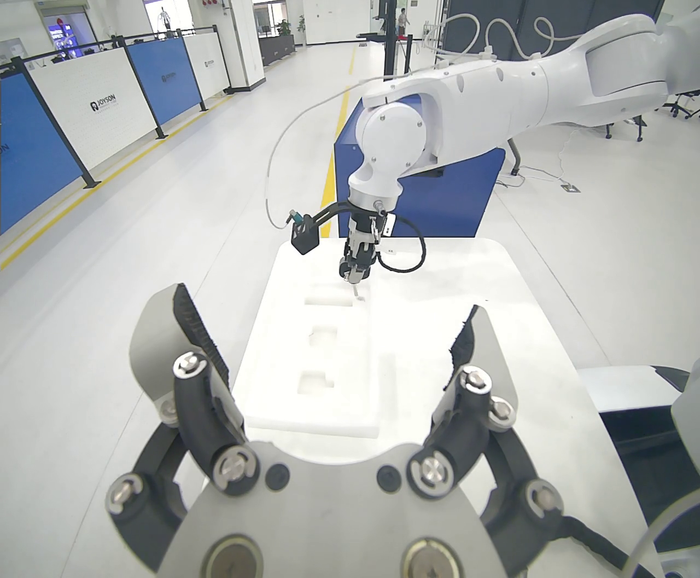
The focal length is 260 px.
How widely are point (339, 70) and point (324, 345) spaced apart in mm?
6529

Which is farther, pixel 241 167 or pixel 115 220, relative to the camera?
pixel 241 167

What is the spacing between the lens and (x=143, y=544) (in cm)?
5.5

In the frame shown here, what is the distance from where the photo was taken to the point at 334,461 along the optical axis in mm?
369

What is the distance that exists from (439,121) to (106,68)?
4.250 m

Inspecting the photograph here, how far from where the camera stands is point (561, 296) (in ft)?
4.422

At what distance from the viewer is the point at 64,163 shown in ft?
7.780

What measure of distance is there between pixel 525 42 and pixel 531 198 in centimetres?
243.6

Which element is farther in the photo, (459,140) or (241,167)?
(241,167)

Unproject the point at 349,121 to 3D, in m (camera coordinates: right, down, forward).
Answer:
(0.047, -0.536, 0.798)

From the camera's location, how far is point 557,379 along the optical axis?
1.410ft

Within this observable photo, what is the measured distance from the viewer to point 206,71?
4.382 meters

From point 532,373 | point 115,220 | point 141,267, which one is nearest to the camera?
point 532,373

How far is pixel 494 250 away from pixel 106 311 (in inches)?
73.07

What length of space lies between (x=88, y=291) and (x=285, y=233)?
1.273m

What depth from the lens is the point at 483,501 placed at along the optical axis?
323mm

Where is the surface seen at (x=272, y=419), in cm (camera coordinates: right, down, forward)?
(-9.1, 18.3, 37.9)

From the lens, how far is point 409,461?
6.2cm

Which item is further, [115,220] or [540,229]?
[115,220]

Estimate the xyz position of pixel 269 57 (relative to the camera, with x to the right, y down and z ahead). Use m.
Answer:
(-1.463, -5.295, 5.597)

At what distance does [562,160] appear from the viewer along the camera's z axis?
2.445 metres

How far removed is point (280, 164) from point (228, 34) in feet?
13.418

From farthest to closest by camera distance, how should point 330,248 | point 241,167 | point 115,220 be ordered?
point 241,167
point 115,220
point 330,248
